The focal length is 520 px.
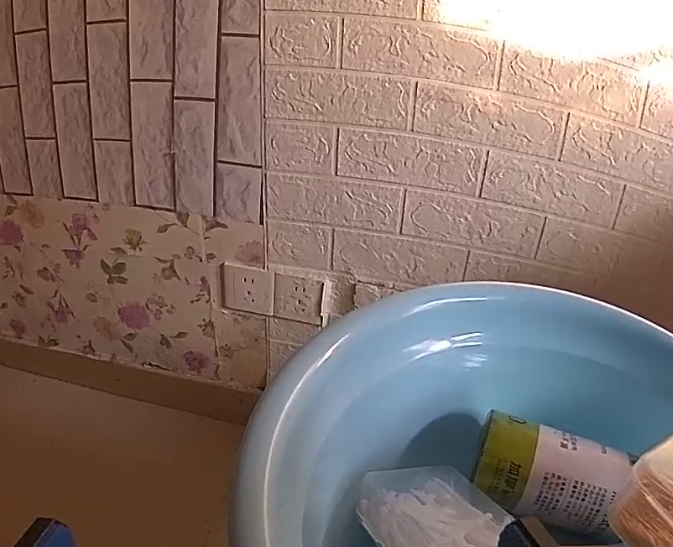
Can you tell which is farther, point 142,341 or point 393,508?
point 142,341

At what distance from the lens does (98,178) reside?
78.8 centimetres

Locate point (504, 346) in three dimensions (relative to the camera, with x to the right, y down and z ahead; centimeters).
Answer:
(8.7, 3.5, 25.5)

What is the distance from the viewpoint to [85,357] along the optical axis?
1009 mm

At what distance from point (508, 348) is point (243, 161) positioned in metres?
0.562

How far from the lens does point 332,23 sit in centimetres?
61.2

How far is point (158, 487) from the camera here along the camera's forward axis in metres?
0.864

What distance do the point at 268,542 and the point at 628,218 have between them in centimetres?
69.8

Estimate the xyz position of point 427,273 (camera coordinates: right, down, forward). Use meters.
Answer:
(0.135, -0.002, 0.764)

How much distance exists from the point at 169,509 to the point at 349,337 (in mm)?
795

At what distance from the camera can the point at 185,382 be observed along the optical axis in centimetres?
97.8

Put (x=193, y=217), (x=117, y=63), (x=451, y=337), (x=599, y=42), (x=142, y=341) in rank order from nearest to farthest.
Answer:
(x=451, y=337) → (x=599, y=42) → (x=117, y=63) → (x=193, y=217) → (x=142, y=341)

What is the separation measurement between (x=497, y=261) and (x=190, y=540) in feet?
2.248

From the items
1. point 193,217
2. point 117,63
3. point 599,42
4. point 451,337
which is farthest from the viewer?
point 193,217

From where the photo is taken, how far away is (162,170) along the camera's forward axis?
76.2 centimetres

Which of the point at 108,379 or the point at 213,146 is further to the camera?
the point at 108,379

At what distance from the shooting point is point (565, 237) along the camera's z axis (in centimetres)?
68.6

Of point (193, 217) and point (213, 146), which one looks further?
point (193, 217)

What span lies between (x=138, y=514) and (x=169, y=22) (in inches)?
32.37

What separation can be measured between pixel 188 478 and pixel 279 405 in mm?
838

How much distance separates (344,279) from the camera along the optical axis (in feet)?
2.619

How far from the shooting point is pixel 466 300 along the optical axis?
9.65 inches

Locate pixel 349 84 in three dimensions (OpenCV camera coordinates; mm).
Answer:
(21, -251, 650)
